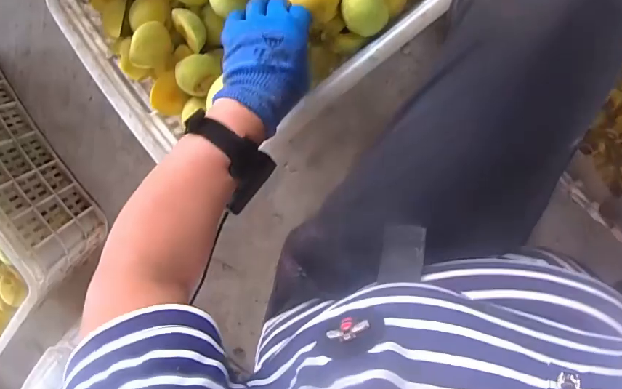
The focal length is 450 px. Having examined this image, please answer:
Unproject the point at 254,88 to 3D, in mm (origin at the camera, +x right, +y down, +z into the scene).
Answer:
(-52, -94, 395)

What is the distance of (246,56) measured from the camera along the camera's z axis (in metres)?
0.408

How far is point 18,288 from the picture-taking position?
2.070 feet

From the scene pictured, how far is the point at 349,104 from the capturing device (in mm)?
731

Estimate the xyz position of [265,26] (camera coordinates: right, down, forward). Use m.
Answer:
(-0.048, -0.159, 0.408)

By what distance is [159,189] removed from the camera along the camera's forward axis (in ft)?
1.047

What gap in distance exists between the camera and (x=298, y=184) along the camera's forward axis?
0.792 meters

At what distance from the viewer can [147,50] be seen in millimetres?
484

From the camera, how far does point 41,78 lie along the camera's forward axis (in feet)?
2.527

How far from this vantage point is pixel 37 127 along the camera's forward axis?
2.605ft

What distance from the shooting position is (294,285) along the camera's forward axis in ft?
1.327
